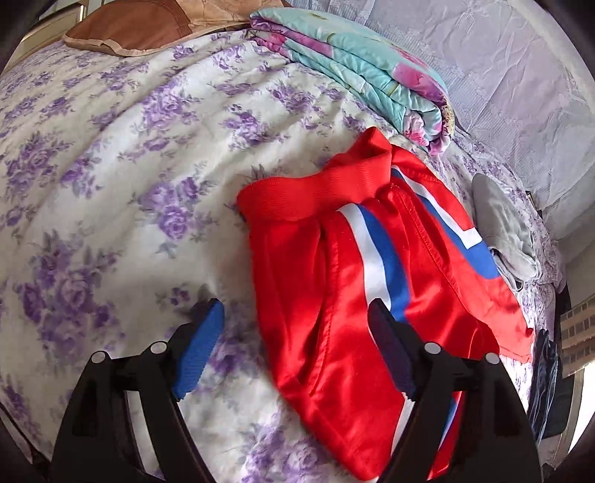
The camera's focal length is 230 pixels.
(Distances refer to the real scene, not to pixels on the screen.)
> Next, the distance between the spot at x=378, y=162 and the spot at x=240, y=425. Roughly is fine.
About 21 cm, straight-line.
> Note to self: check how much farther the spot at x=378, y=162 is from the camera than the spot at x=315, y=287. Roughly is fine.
Around 6 cm, I think.
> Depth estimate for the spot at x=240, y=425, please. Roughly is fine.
The spot at x=240, y=425 sits about 9 cm away.
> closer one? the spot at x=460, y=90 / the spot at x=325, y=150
Going with the spot at x=325, y=150.
